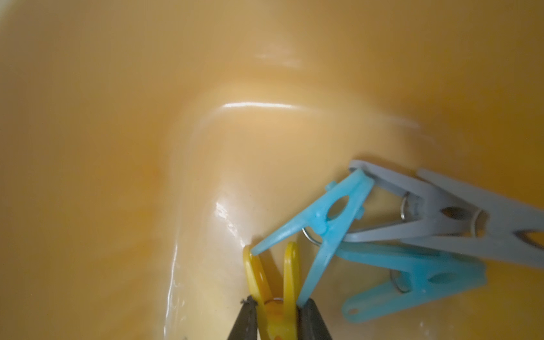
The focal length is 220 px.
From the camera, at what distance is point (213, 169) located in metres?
0.101

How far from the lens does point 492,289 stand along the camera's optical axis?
0.256 feet

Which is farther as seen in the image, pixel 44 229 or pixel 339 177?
pixel 339 177

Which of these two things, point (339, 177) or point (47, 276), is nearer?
point (47, 276)

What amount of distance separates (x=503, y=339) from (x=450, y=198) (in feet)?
0.166

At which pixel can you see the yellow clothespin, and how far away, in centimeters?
(277, 329), 7.9 centimeters

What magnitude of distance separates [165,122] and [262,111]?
41 millimetres

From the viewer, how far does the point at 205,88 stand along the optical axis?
9.0cm

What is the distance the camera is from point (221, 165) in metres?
0.100

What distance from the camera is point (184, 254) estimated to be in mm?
105

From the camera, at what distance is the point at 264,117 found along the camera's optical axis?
9.6cm

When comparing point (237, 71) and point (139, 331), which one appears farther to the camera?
point (139, 331)

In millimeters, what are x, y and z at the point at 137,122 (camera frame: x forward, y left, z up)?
(82, 49, 16)

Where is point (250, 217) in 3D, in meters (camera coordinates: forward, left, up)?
(0.100, 0.010, -0.021)

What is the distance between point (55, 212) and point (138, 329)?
73mm

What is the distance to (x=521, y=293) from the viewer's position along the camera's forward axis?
0.070 metres

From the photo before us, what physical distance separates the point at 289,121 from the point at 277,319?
7.5cm

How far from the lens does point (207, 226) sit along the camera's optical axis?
102mm
